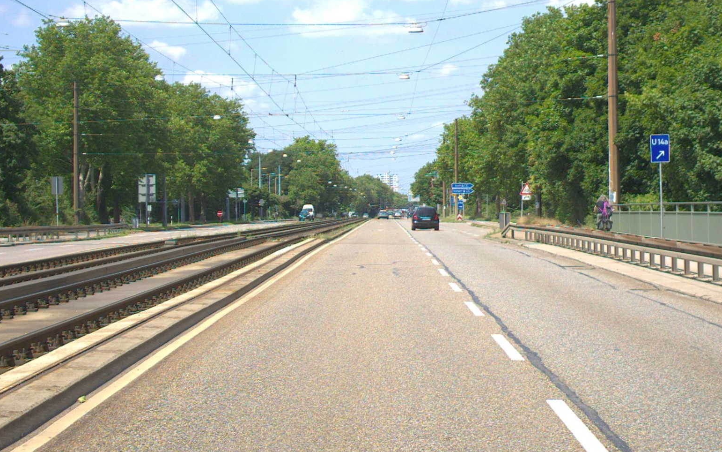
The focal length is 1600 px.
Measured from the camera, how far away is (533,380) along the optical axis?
13.1 m

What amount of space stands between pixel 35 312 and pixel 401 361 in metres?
7.63

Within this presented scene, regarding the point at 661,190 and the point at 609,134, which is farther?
the point at 609,134

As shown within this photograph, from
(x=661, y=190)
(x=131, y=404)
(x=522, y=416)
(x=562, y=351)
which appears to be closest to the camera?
(x=522, y=416)

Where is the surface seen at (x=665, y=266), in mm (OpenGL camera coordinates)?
(6420, -847, -33721)

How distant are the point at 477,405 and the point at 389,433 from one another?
153cm

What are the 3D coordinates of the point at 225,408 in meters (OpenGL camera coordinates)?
(-0.96, -1.28, -11.41)

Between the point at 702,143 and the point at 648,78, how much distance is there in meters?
12.4

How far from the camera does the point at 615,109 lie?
243 feet

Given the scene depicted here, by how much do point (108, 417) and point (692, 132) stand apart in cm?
4454

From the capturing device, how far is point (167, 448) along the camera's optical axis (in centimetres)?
964

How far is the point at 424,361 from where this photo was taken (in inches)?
577

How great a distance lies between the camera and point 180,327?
16725 millimetres

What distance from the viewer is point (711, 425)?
10.6 m

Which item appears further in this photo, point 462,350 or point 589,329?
point 589,329

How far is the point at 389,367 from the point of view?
1421 cm

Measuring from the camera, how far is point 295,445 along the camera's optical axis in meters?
9.78

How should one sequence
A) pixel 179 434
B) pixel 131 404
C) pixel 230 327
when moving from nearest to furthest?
pixel 179 434, pixel 131 404, pixel 230 327

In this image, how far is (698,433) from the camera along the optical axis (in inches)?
407

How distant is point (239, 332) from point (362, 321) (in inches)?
82.5

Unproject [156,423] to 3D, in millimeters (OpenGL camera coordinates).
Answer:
(-1360, -1300, -10726)

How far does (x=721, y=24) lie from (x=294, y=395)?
52.0m

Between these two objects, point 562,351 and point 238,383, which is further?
point 562,351
